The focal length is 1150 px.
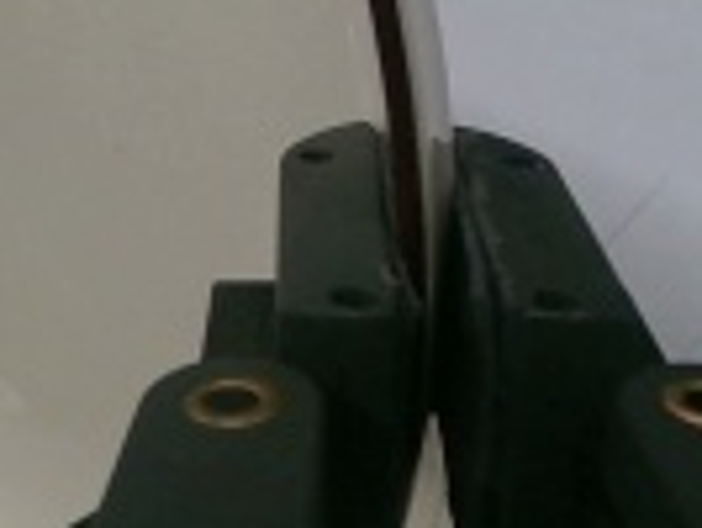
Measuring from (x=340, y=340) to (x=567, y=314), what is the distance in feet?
0.049

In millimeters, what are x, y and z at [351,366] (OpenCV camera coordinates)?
(0, 7, 77)

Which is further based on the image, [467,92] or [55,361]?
[467,92]

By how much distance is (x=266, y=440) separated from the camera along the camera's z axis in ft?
0.218

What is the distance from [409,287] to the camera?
3.34 inches

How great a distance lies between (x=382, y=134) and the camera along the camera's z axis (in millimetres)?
110

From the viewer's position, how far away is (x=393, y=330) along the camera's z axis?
0.253ft

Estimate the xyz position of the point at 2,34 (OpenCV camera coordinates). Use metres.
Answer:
(-0.048, -0.032, 0.155)

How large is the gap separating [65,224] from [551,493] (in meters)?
0.096

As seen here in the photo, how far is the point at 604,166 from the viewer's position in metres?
0.265

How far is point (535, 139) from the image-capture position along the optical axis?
27.8 cm

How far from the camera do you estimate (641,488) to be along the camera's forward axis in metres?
0.066

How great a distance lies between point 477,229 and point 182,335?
6.3cm

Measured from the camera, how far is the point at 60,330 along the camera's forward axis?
0.162 metres

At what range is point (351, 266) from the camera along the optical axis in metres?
0.082

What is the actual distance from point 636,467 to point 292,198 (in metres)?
0.038

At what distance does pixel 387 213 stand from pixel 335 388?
0.069 ft

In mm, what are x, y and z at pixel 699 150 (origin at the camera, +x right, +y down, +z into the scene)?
(78, -26, 258)

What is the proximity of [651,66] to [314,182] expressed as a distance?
0.206m
